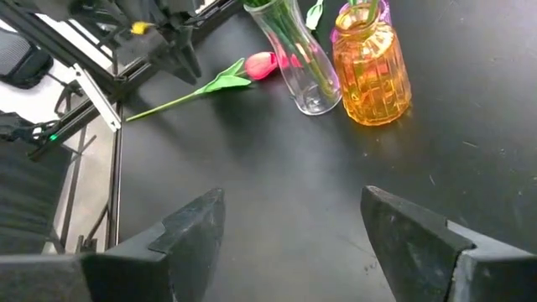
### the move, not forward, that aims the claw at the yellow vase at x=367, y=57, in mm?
66 millimeters to the right, 50 millimeters up

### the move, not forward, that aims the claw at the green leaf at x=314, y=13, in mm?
52 millimeters to the right, 108 millimeters up

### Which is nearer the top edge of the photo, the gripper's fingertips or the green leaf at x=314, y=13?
the green leaf at x=314, y=13

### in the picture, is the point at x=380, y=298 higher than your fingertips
no

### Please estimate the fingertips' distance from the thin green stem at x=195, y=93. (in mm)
409 millimeters

